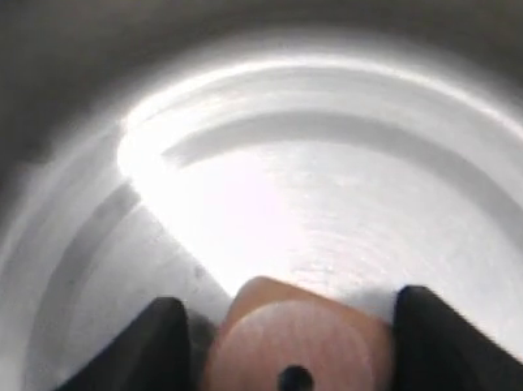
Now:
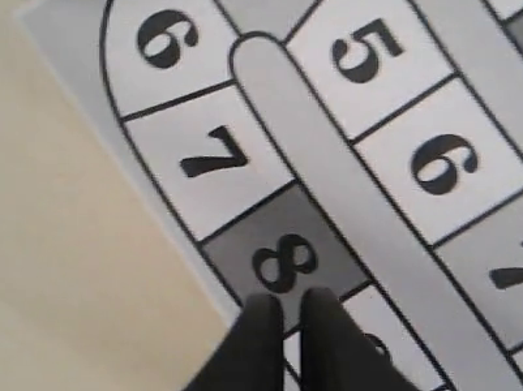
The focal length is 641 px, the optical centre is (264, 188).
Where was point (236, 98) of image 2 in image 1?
out of view
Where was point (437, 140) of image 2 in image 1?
out of view
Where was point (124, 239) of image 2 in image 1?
out of view
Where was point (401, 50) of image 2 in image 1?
out of view
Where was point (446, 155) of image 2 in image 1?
out of view
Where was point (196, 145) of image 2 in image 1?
out of view
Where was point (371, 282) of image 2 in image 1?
out of view
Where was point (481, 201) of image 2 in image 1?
out of view
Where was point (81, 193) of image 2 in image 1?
out of view
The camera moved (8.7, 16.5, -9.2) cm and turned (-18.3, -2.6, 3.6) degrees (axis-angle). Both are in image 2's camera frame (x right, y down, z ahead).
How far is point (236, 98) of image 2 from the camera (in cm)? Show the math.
Same point in image 1: out of view, so can't triangulate
Depth ≈ 23.5 cm
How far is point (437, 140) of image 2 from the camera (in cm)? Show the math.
Same point in image 1: out of view, so can't triangulate
Depth ≈ 22.8 cm
